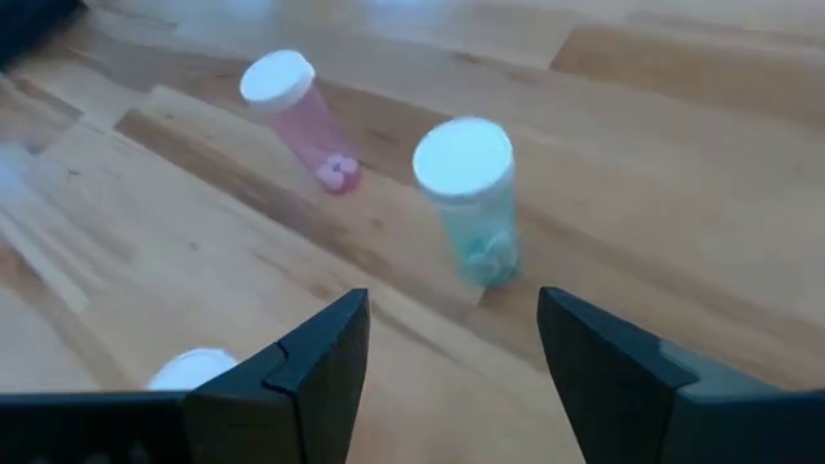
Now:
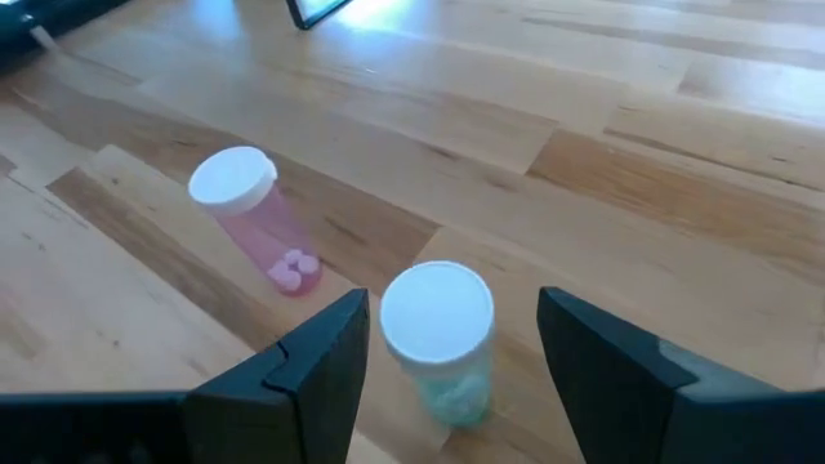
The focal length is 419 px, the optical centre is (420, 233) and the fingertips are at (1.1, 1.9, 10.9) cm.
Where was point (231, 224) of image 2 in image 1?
[278, 122]
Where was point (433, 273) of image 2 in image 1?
[459, 127]
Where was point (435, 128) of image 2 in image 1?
[459, 35]
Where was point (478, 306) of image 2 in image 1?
[498, 149]
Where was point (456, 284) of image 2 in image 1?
[480, 134]
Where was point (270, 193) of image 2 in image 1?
[310, 90]
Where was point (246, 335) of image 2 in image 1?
[301, 230]
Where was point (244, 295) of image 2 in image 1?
[295, 197]
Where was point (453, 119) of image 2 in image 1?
[475, 24]
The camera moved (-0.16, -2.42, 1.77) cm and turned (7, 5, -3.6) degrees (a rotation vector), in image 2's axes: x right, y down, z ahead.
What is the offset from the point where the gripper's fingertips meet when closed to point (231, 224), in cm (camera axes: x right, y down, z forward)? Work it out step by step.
In image 1: (278, 122)
Lens distortion: small
With the camera's turn undone = (278, 122) rotated by (-7, -5, 3.6) degrees = (246, 163)
Parallax in y = 163 - 224 = -61 px
Pixels from centre = 163 - 233 = -70 px
Depth = (focal length * move down - pixels from centre * move ahead) / parallax = (419 * (-2.42) - (-70) * 1.77) / (-61) = (-1013.98 - (-123.9)) / (-61) = -890.08 / (-61) = 14.6 cm
Right of the camera = (x - centre x) * depth / focal length = (231 - 420) * 14.6 / 419 = -6.6 cm
Down from the camera = (y - centre y) * depth / focal length = (224 - 233) * 14.6 / 419 = -0.3 cm
Offset = (right, down, depth) - fingertips = (-6.6, -0.3, 14.6) - (1.1, 1.9, 10.9) = (-7.7, -2.2, 3.7) cm
Between the fingers? no
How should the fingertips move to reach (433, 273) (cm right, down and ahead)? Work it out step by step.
In image 1: (459, 127)
Lens distortion: small
With the camera's turn undone = (459, 127) rotated by (-7, -5, 3.6) degrees = (427, 182)
Parallax in y = 182 - 273 = -91 px
Pixels from centre = 182 - 233 = -51 px
Depth = (focal length * move down - pixels from centre * move ahead) / parallax = (419 * (-2.42) - (-51) * 1.77) / (-91) = (-1013.98 - (-90.27)) / (-91) = -923.71 / (-91) = 10.2 cm
Right of the camera = (x - centre x) * depth / focal length = (433 - 420) * 10.2 / 419 = 0.3 cm
Down from the camera = (y - centre y) * depth / focal length = (273 - 233) * 10.2 / 419 = 1.0 cm
Offset = (right, down, depth) - fingertips = (0.3, 1.0, 10.2) - (1.1, 1.9, 10.9) = (-0.8, -0.9, -0.7) cm
Between the fingers? maybe
